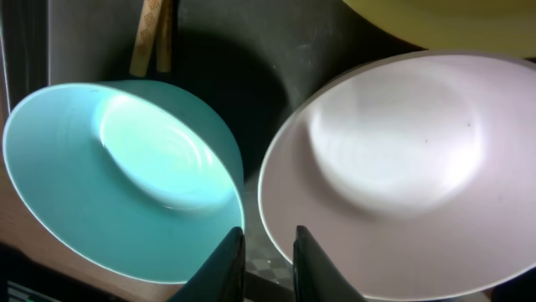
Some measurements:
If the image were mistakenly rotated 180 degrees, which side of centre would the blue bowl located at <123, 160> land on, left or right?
right
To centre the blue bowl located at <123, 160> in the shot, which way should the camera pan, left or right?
left
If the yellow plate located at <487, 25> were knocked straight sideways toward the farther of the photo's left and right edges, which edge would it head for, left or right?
left
